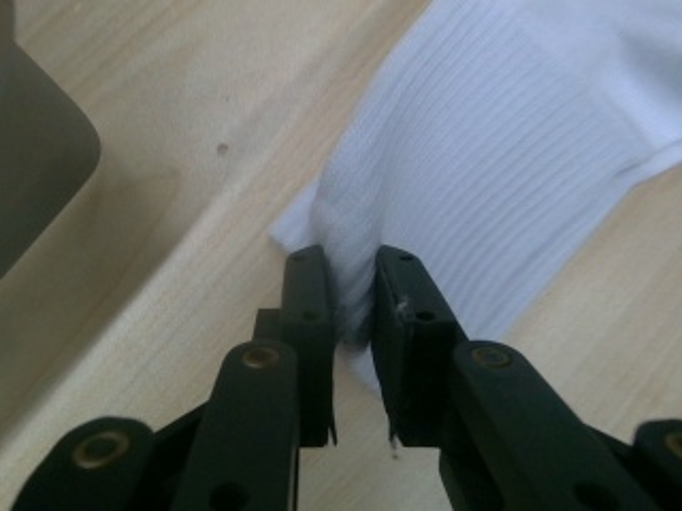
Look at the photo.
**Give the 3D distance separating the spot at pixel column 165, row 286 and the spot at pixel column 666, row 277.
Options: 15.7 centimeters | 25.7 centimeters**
15.7 centimeters

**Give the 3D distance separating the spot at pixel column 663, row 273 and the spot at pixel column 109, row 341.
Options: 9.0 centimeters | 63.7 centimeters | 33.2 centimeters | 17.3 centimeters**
17.3 centimeters

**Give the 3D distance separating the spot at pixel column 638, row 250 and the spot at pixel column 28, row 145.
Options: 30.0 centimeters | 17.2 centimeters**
17.2 centimeters

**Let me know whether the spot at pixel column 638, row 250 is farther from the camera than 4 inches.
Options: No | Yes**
Yes

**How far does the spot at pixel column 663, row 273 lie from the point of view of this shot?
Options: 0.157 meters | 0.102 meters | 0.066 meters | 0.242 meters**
0.157 meters

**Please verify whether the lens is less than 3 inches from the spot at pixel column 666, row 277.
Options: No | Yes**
No

